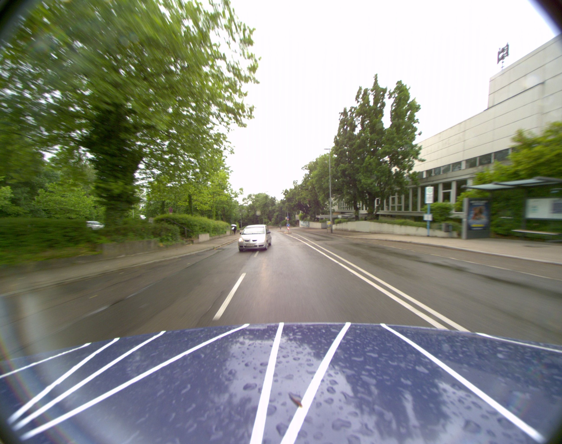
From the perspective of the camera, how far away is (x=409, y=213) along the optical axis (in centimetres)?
2409

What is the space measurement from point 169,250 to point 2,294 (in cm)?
732

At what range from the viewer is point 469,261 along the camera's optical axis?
7.29m

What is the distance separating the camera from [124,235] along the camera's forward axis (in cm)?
978

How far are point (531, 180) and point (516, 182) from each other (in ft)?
2.27

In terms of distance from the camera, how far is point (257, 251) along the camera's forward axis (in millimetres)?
11314

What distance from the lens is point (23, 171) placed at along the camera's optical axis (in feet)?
35.8

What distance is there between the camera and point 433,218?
1396 centimetres

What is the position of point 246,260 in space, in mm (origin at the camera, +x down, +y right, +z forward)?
(1682, -1659, 9223)

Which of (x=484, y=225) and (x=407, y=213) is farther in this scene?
(x=407, y=213)

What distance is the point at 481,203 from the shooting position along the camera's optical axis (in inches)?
430

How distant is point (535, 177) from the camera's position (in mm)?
9235

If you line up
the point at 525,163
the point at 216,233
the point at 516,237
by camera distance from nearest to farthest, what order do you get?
the point at 525,163 < the point at 516,237 < the point at 216,233

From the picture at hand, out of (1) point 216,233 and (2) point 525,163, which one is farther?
(1) point 216,233

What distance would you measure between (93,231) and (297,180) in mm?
46003

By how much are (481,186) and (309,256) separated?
37.2 ft

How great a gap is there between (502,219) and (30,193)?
74.9 metres

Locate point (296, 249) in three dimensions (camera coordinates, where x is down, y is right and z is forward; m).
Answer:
(1.56, 0.91, 12.33)

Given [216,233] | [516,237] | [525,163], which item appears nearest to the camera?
[525,163]

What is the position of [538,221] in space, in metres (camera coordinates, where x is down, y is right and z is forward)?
(-0.13, 11.77, 9.05)

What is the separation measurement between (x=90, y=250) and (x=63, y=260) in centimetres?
118

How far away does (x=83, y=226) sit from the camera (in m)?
8.46

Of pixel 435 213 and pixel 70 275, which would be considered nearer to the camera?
pixel 70 275
